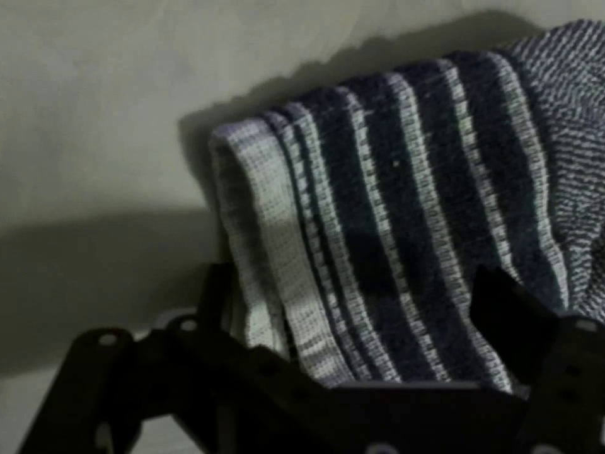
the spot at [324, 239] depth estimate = 16.0 cm
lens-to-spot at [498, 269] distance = 15.7 cm
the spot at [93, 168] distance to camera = 12.9 cm
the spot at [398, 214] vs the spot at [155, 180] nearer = the spot at [155, 180]
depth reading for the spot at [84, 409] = 8.4 cm
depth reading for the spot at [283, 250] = 15.1 cm
